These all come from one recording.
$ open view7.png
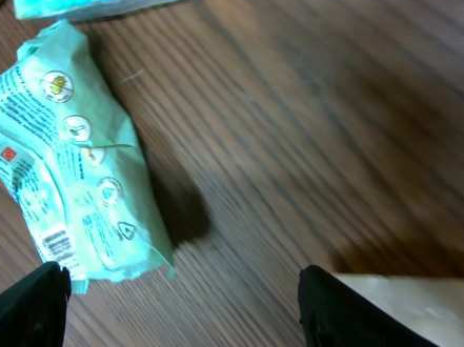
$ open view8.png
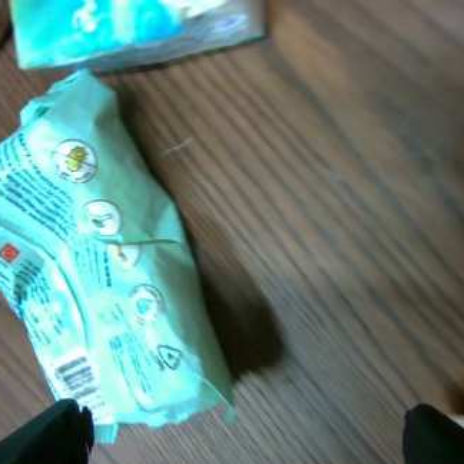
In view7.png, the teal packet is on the left.
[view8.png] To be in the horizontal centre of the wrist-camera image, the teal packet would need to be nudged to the right.
